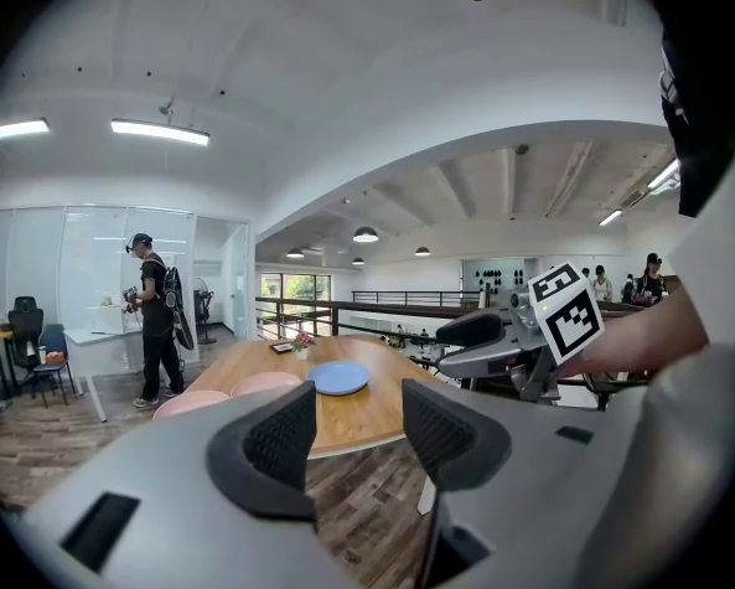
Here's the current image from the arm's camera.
Quick one: the spot at [324, 356] nearer the lens than the blue plate at [338, 377]?
nope
Quick one: the spot at [269, 347] nearer the lens than the spot at [277, 128]?
yep
Quick one: the spot at [331, 130] nearer the lens than the spot at [456, 202]?
yep
